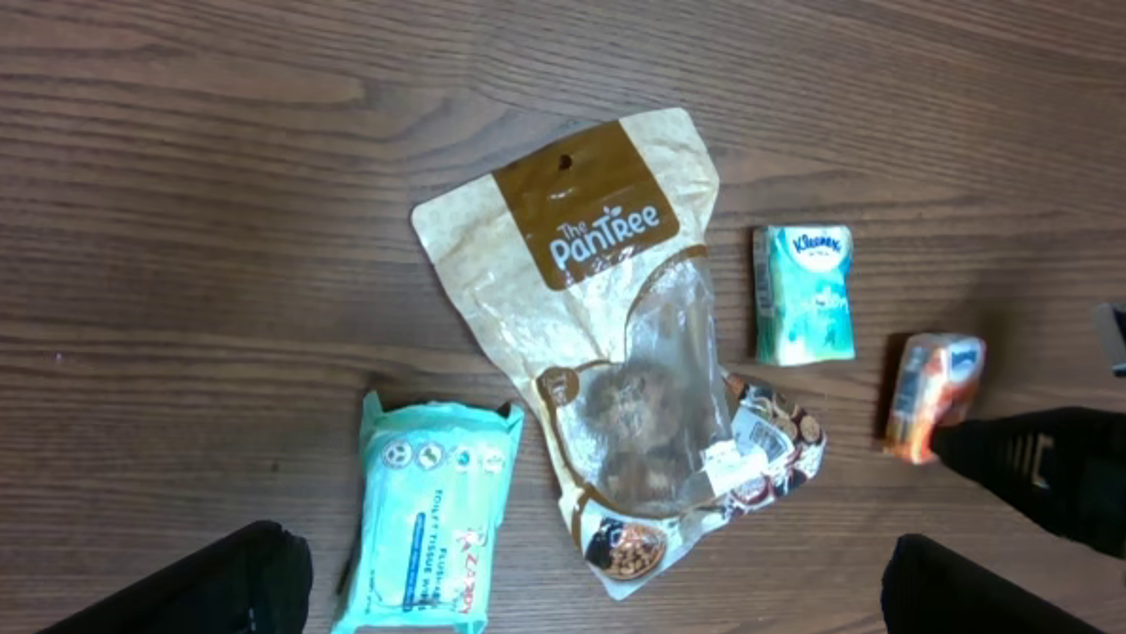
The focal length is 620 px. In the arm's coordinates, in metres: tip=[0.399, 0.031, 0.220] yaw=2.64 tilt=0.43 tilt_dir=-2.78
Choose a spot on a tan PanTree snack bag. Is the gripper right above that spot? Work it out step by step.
Tan PanTree snack bag: at (564, 246)
Where the gripper would land: (461, 350)
Gap right in the image ≈ 0.045 m
Gap up in the image ≈ 0.051 m
Image right, in the arm's axes = (cos(yaw), sin(yaw)) = (cos(2.64), sin(2.64)) = (-0.877, 0.481)
Image up, in the arm's axes = (-sin(yaw), cos(yaw)) = (-0.481, -0.877)
Move = gap right · image right + gap up · image up = 0.045 · (-0.877, 0.481) + 0.051 · (-0.481, -0.877) = (-0.064, -0.023) m
New position = tip + move = (0.399, 0.031) + (-0.064, -0.023) = (0.335, 0.008) m
Distance to move = √((-0.064)² + (-0.023)²) = 0.068 m
Lined up (within 0.02 m)? 0.068 ≥ 0.02, so no
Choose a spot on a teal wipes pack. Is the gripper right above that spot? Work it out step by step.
Teal wipes pack: at (439, 447)
Where the gripper would land: (461, 350)
Gap right in the image ≈ -0.013 m
Gap up in the image ≈ -0.043 m
Image right, in the arm's axes = (cos(yaw), sin(yaw)) = (cos(2.64), sin(2.64)) = (-0.877, 0.481)
Image up, in the arm's axes = (-sin(yaw), cos(yaw)) = (-0.481, -0.877)
Move = gap right · image right + gap up · image up = -0.013 · (-0.877, 0.481) + (-0.043) · (-0.481, -0.877) = (0.032, 0.031) m
New position = tip + move = (0.399, 0.031) + (0.032, 0.031) = (0.431, 0.062) m
Distance to move = √(0.032² + 0.031²) = 0.045 m
Lined up (within 0.02 m)? 0.045 ≥ 0.02, so no
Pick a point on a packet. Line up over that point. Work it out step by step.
Packet: at (801, 254)
Where the gripper would land: (461, 350)
Gap right in the image ≈ 0.174 m
Gap up in the image ≈ 0.050 m
Image right, in the arm's axes = (cos(yaw), sin(yaw)) = (cos(2.64), sin(2.64)) = (-0.877, 0.481)
Image up, in the arm's axes = (-sin(yaw), cos(yaw)) = (-0.481, -0.877)
Move = gap right · image right + gap up · image up = 0.174 · (-0.877, 0.481) + 0.050 · (-0.481, -0.877) = (-0.177, 0.040) m
New position = tip + move = (0.399, 0.031) + (-0.177, 0.040) = (0.222, 0.071) m
Distance to move = √((-0.177)² + 0.040²) = 0.181 m
Lined up before the move (within 0.02 m)? 0.181 ≥ 0.02, so no
